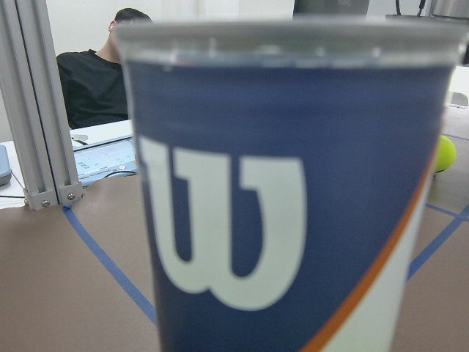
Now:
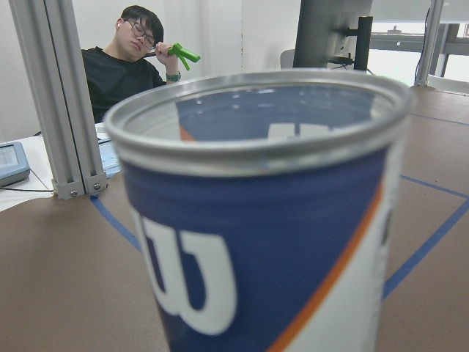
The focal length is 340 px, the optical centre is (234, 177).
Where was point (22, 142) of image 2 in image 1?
[6, 145]
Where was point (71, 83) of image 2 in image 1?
[44, 87]
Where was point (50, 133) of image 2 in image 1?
[20, 140]
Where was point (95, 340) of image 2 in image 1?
out of view
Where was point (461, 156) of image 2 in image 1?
[453, 171]
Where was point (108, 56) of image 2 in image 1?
[101, 59]
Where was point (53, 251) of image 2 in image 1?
[16, 266]
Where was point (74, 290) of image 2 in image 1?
[32, 311]
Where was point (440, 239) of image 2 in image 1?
[428, 261]
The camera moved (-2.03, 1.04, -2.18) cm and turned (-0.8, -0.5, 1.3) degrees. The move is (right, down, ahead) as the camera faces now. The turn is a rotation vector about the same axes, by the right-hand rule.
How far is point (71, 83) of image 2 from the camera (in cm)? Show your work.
Same point in image 1: (44, 87)
Lens distortion: small
Without the rotation = (44, 87) rotated by (0.8, 0.5, -1.3) degrees = (45, 87)
Disparity in x = 45 - 71 = -26 px
Pixels from centre = 45 - 234 = -189 px
Depth = (focal length * move right - pixels from centre * move ahead) / disparity = (340 * (-2.03) - (-189) * (-2.18)) / (-26) = (-690.2 - 412.02) / (-26) = -1102.22 / (-26) = 42.4 cm
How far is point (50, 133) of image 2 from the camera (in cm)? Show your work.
Same point in image 1: (20, 140)
Lens distortion: small
Without the rotation = (20, 140) rotated by (0.8, 0.5, -1.3) degrees = (23, 140)
Disparity in x = 23 - 50 = -27 px
Pixels from centre = 23 - 234 = -211 px
Depth = (focal length * move right - pixels from centre * move ahead) / disparity = (340 * (-2.03) - (-211) * (-2.18)) / (-27) = (-690.2 - 459.98) / (-27) = -1150.18 / (-27) = 42.6 cm
